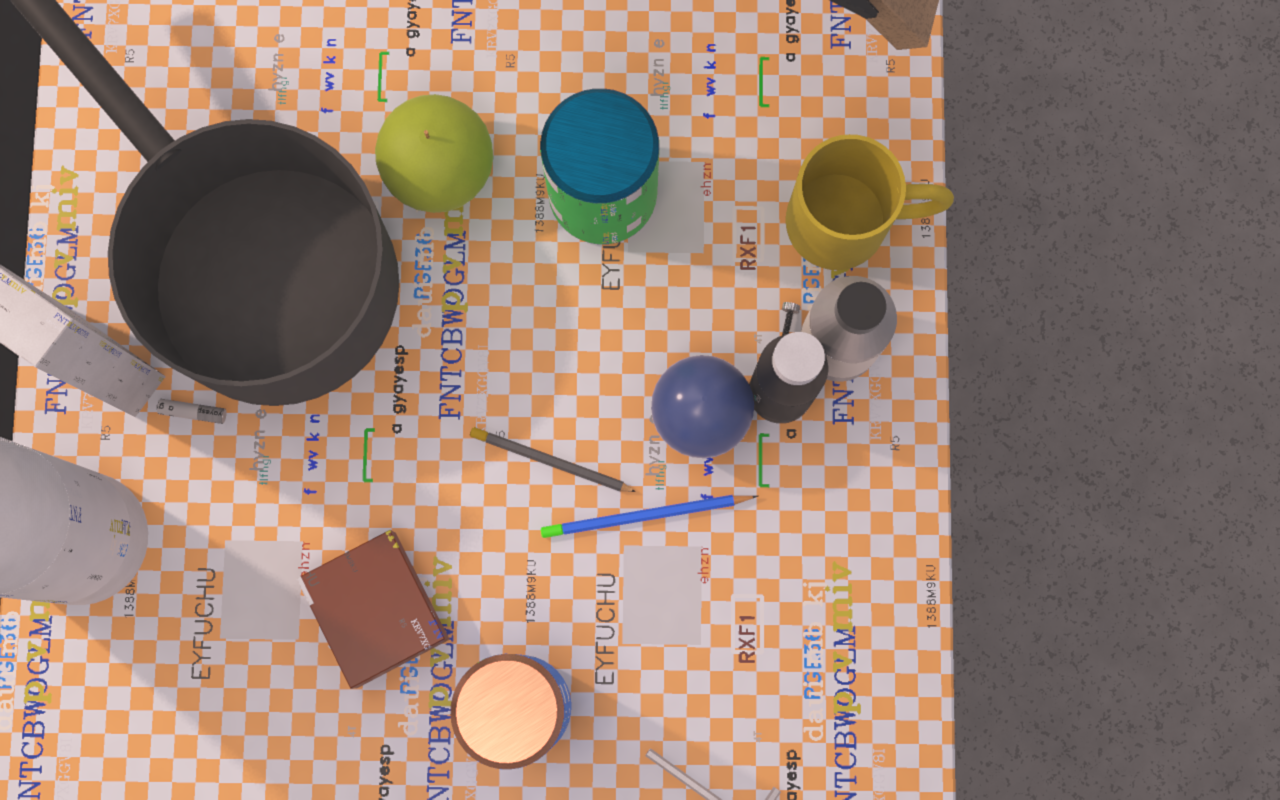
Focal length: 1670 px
How long would a straight line from the spot at [39, 731] to the box @ [372, 609] be? Roughly 23.3 cm.
How far off is the pencil @ [643, 515] from whoever took this picture? Roughly 109.7 cm.
Is the spot at [253, 267] farther from the camera than the spot at [49, 558]? Yes.
